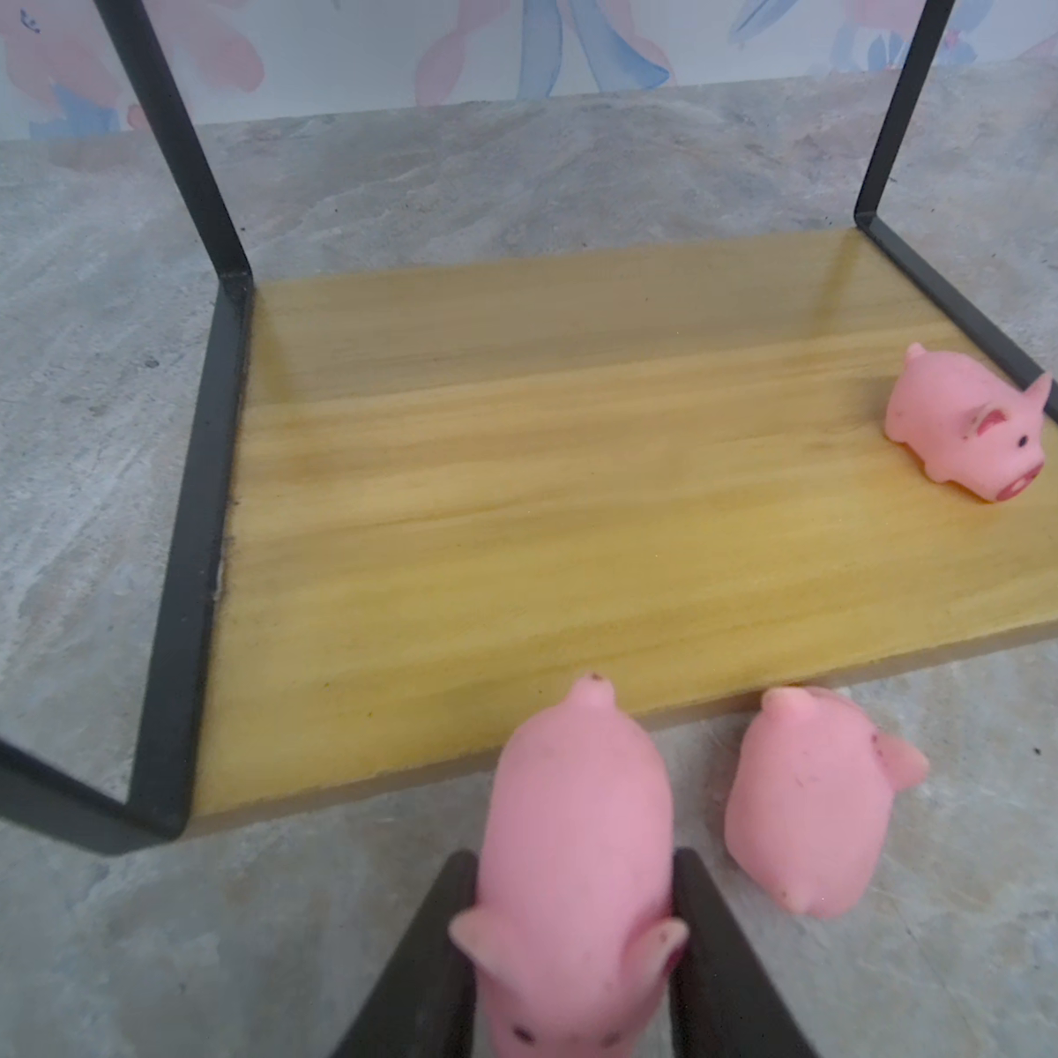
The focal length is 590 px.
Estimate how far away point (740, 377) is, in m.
0.215
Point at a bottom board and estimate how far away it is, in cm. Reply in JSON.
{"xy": [569, 465], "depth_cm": 18.6}
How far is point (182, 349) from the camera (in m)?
0.232
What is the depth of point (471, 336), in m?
0.224
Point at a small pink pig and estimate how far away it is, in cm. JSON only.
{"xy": [969, 424], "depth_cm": 16.9}
